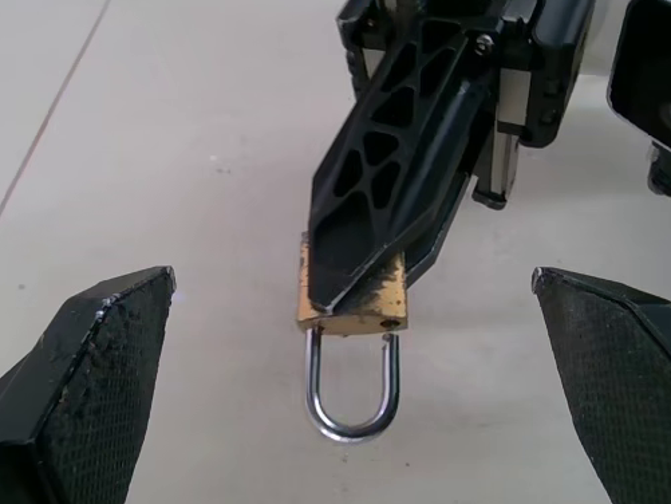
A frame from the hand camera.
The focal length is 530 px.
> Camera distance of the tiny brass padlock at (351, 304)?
4.4 in
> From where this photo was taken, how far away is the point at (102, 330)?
2.7 in
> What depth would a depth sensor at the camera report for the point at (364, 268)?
4.2 in
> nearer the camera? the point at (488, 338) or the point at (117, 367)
the point at (117, 367)
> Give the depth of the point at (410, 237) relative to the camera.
4.4 in
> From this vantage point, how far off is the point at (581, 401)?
3.5 in
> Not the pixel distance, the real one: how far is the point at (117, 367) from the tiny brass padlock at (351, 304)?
2.0 in
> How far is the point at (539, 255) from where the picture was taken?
10.2 in
